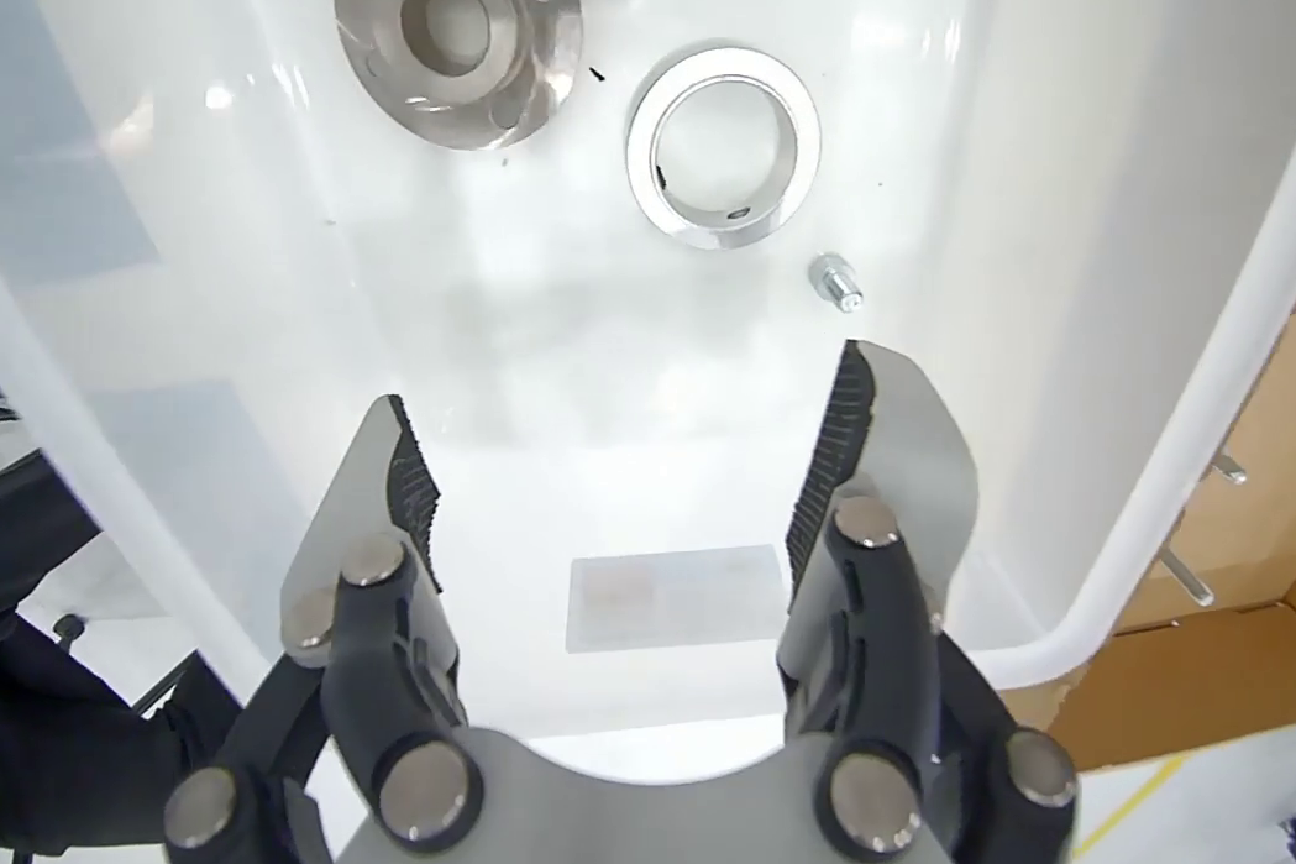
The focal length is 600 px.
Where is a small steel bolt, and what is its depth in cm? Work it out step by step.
Position in the image: (835, 281)
Edges: (819, 256), (853, 310)
Size in pixels = √((853 − 819)² + (310 − 256)²) = 64 px
True size ≈ 2.0 cm
Distance = focal length × true size ÷ size in pixels = 600 × 2.0 ÷ 64 = 18.8 cm
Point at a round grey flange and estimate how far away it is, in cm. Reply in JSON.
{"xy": [458, 25], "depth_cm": 12.3}
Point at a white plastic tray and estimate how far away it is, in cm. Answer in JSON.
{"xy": [1255, 318], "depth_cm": 8.6}
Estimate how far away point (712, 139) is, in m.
0.16
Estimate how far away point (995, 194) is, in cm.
17.0
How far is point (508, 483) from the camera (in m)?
0.23
